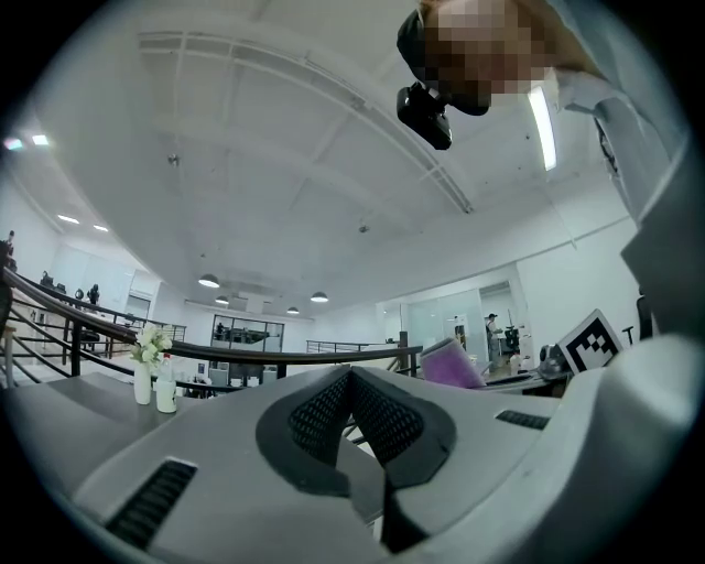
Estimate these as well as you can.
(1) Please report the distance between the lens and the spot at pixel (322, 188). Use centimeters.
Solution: 268.7 centimeters
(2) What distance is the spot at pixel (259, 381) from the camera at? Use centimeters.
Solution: 640.0 centimeters
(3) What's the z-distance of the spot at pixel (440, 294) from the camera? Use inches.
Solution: 186.9 inches
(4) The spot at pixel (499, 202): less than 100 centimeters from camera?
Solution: no
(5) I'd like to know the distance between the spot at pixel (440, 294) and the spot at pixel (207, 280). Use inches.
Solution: 244.3 inches
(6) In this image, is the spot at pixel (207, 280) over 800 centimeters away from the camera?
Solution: no
